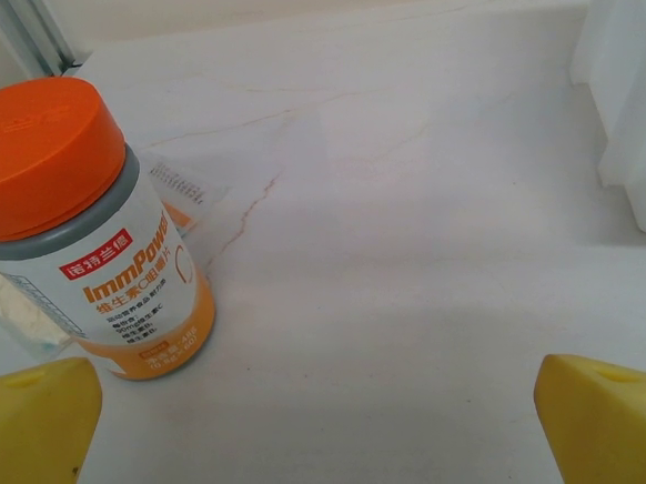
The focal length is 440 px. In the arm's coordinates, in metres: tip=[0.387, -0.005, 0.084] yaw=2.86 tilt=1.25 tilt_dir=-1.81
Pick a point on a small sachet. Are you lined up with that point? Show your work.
Small sachet: pixel (8, 301)
Where the gripper would land if it went straight down: (342, 477)
Error right in the image: about -0.159 m
Error up in the image: about 0.080 m
Image right, in the arm's axes = (cos(yaw), sin(yaw)) = (cos(2.86), sin(2.86)) = (-0.961, 0.278)
Image up, in the arm's axes = (-sin(yaw), cos(yaw)) = (-0.278, -0.961)
Move = error right * image right + error up * image up = -0.159 * (-0.961, 0.278) + 0.080 * (-0.278, -0.961) = (0.131, -0.121) m
Target = tip + move = (0.387, -0.005) + (0.131, -0.121) = (0.518, -0.126) m
Distance to move = sqrt(0.131^2 + (-0.121)^2) = 0.178 m
Lined up (within 0.02 m)? 0.178 >= 0.02, so no
